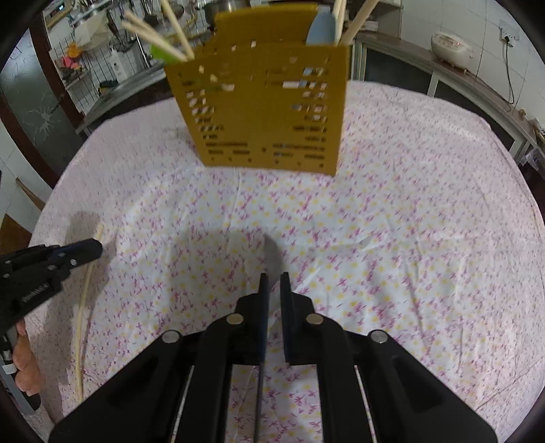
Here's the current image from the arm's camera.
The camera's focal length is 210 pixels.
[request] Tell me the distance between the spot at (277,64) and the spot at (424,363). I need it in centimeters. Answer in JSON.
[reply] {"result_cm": 25.5}
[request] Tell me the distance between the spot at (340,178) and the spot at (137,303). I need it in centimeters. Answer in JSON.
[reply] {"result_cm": 23.6}
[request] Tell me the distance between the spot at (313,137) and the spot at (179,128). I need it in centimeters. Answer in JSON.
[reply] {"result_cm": 22.8}
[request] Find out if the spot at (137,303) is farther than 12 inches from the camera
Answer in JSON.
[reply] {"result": false}
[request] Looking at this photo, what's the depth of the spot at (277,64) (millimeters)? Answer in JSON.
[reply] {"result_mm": 121}
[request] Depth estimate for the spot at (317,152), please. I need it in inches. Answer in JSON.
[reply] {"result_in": 7.4}
